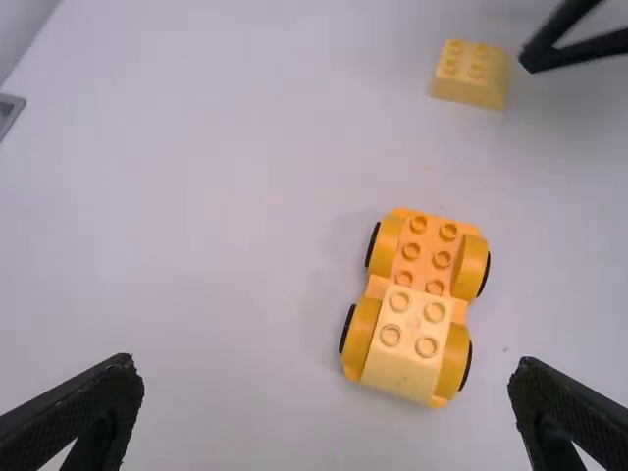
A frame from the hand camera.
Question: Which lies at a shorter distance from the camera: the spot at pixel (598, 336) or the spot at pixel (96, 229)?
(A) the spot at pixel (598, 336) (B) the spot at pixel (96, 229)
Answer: (A)

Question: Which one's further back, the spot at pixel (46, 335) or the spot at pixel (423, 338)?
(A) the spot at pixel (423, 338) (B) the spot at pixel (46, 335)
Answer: (B)

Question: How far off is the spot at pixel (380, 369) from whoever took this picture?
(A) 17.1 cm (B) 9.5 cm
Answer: (A)

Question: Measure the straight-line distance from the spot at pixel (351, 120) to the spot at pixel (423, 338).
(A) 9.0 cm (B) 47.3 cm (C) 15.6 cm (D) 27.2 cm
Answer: (C)

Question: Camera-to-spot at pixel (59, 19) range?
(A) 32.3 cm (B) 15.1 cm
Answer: (A)

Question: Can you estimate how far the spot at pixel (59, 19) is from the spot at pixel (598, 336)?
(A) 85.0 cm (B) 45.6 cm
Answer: (B)

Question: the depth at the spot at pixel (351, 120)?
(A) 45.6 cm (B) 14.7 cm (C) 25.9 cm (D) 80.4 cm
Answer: (C)

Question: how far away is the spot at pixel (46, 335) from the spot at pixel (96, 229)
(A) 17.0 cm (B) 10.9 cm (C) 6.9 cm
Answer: (C)

